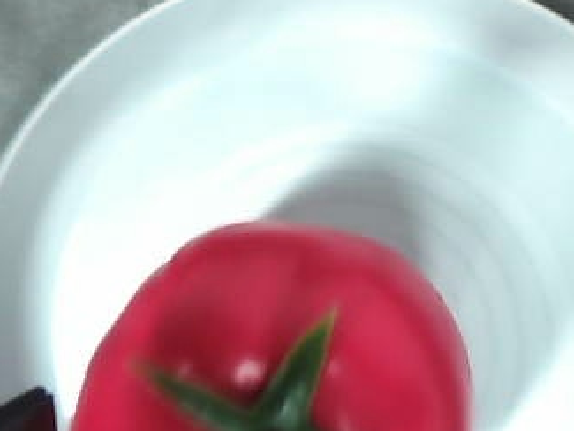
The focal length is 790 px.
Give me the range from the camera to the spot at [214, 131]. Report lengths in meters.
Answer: 0.200 meters
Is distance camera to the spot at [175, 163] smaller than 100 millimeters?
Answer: no
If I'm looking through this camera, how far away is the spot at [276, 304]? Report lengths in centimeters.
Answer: 13.7 centimeters
